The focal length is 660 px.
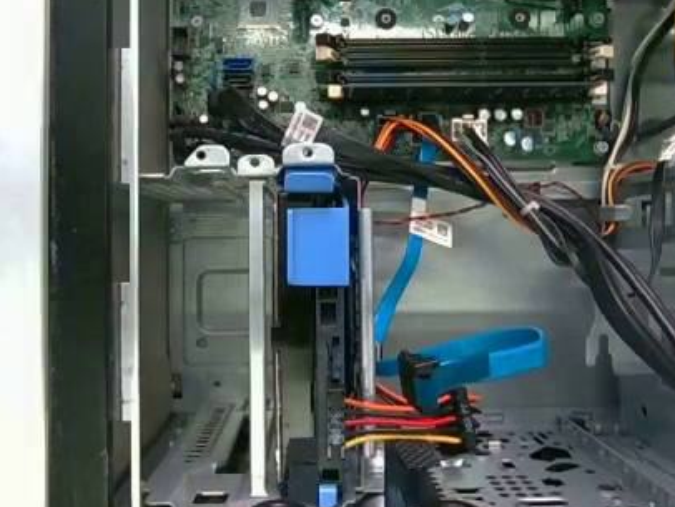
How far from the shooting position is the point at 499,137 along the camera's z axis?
36.5 centimetres

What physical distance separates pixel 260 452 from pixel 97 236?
9.1 cm

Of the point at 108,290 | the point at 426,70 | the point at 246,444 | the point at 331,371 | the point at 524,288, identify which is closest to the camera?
the point at 108,290

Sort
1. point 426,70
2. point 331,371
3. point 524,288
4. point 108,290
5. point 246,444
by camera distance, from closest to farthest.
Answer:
point 108,290, point 331,371, point 246,444, point 426,70, point 524,288

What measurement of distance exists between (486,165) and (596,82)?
0.267 feet

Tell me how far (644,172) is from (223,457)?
23.9cm

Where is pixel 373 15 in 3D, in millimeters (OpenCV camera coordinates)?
(20, -133, 362)

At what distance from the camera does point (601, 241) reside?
0.302m

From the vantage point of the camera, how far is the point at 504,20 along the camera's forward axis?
36.5cm

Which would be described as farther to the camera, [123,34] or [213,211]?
[213,211]

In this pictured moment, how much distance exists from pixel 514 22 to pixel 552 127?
0.205ft

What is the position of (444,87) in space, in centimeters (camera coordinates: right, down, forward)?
(5.5, -8.6, 34.0)

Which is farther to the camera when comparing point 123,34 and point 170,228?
point 170,228

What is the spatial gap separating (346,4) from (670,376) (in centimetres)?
24.6

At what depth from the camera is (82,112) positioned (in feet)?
0.667

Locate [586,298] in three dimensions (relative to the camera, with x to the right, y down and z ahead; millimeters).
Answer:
(144, 26, 388)

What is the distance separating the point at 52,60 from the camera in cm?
20.2

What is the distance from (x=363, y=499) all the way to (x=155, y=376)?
0.439ft

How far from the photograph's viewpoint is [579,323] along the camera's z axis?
0.388 m

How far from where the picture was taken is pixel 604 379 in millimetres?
388

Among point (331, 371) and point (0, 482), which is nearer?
point (331, 371)

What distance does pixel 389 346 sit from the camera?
1.261 ft

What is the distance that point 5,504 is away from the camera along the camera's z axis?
1.237 ft
